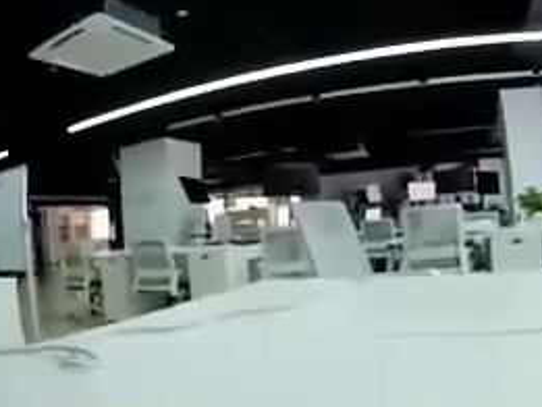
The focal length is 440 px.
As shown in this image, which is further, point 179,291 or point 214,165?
point 214,165

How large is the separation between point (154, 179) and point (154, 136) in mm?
551

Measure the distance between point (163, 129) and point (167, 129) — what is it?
52 millimetres

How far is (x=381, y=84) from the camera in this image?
4878 millimetres

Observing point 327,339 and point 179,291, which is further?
point 179,291

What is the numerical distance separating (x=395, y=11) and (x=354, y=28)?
450mm

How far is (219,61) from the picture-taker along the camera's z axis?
14.176 ft

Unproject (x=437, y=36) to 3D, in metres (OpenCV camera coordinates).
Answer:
(1.543, -1.586, 3.691)

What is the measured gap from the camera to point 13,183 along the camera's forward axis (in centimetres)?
219.7

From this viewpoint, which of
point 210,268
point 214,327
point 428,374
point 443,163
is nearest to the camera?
point 428,374

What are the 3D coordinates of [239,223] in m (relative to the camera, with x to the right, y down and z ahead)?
(-0.368, 0.232, 5.168)

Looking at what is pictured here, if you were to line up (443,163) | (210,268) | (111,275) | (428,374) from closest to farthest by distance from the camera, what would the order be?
(428,374), (210,268), (111,275), (443,163)

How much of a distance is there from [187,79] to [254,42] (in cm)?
98.4

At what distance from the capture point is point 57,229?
4769 mm

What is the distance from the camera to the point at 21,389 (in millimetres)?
372

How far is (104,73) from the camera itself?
12.130ft

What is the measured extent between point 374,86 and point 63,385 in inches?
196.74

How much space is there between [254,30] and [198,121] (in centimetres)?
175.6

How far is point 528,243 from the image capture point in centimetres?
267.5

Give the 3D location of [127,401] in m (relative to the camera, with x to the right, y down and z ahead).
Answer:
(-0.132, 0.179, 0.356)

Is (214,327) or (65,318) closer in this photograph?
(214,327)

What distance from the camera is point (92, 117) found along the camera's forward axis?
4.682 metres

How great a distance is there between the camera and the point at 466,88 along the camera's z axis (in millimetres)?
4985
